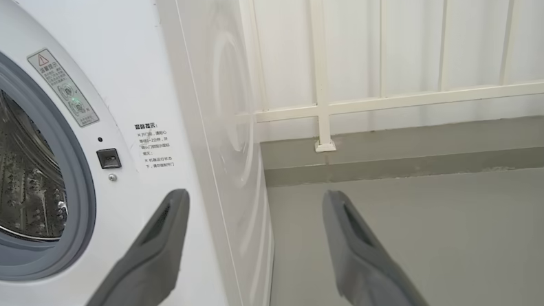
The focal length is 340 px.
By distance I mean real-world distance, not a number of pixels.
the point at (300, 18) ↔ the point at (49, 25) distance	109 cm
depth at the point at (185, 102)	33 cm
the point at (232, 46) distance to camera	59 cm
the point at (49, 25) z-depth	29 cm
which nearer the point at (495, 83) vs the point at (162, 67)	the point at (162, 67)
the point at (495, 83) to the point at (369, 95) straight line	45 cm
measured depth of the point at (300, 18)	128 cm
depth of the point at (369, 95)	138 cm
